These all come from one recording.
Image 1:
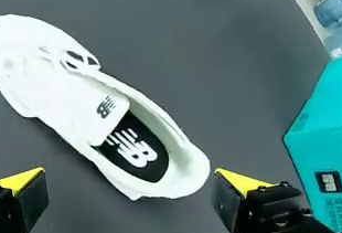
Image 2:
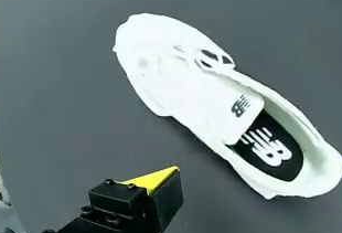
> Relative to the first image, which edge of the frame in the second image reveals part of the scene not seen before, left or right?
left
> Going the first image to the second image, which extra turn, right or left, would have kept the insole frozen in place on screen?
right
